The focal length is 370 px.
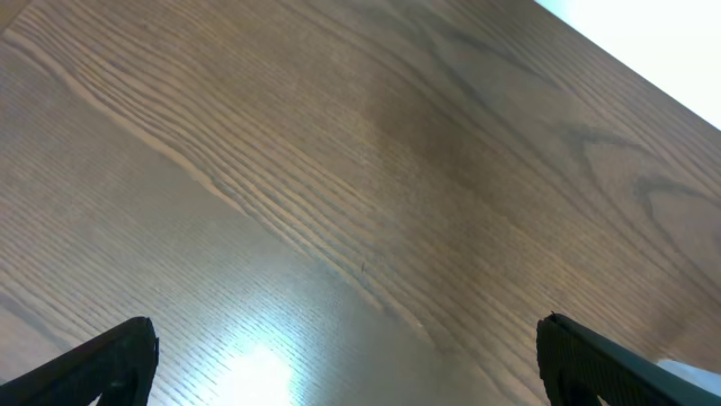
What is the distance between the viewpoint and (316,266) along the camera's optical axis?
1.144ft

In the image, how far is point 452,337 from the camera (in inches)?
13.75

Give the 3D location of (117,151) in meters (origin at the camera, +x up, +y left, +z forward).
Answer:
(0.050, 0.236, 0.348)

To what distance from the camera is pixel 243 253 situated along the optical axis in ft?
1.14

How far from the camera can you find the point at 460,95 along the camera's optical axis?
1.216 ft

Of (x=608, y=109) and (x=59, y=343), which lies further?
(x=608, y=109)

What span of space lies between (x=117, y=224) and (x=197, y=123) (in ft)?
0.40

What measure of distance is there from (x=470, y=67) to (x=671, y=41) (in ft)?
0.73

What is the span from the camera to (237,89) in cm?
36.0

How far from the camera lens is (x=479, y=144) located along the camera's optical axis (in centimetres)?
36.7

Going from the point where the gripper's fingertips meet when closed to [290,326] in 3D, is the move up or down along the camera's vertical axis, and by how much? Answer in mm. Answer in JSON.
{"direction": "down", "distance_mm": 81}

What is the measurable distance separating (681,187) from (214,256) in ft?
1.56

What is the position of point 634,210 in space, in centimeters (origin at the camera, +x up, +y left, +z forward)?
(-0.6, -27.7, 36.9)

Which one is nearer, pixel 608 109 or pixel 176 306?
pixel 176 306

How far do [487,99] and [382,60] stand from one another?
0.11 m

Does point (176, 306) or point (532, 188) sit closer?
point (176, 306)

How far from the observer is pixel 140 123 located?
35.2cm

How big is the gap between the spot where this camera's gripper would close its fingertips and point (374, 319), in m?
0.26

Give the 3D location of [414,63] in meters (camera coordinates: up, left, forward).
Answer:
(0.142, -0.052, 0.371)

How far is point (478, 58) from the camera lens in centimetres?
37.5

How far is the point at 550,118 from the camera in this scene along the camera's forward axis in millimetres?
373

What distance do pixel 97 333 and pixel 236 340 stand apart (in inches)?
4.99

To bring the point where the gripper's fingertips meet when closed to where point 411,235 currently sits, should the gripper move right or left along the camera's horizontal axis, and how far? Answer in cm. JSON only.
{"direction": "right", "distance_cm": 4.8}

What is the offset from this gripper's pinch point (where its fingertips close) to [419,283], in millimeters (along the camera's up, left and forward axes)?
(-43, -55, 257)

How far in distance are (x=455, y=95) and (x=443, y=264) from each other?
0.558 ft
